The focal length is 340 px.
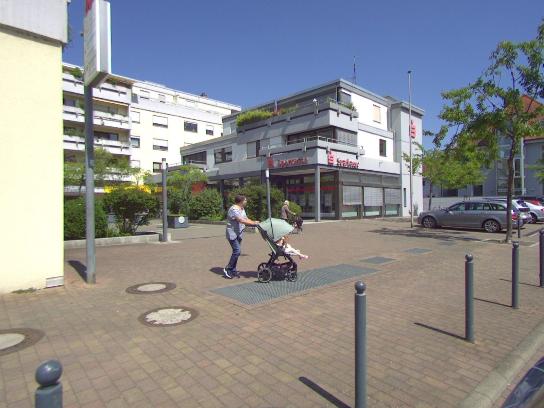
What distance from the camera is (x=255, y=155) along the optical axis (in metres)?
27.8

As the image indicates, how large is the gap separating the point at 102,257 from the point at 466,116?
12.9 m

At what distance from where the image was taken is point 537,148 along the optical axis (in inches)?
1302

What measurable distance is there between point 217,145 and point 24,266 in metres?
27.1

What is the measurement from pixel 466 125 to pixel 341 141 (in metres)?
11.3

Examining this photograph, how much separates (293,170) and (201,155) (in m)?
14.5

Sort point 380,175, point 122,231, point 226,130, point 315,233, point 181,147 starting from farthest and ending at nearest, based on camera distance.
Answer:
point 181,147 → point 226,130 → point 380,175 → point 315,233 → point 122,231

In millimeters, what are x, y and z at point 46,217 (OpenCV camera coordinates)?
(-3629, 205, 5432)

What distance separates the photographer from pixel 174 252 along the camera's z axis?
9228mm

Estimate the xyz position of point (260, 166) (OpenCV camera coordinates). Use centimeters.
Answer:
(-80, -261, 2429)

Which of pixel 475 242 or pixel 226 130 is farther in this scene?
pixel 226 130

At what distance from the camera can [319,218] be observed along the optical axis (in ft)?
68.0

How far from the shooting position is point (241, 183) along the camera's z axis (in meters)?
26.0

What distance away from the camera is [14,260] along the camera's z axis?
16.9 feet

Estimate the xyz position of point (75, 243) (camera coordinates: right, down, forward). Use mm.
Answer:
(-6371, 1220, 10951)

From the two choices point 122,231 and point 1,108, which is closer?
point 1,108

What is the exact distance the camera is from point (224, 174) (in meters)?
27.4

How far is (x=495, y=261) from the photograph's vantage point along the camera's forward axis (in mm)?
8305

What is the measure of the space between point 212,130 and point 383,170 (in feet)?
86.9

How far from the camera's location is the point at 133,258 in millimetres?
8332

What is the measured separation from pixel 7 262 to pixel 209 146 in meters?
28.0

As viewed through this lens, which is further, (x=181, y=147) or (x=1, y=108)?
(x=181, y=147)

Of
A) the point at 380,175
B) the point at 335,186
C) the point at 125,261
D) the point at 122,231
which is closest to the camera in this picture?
the point at 125,261
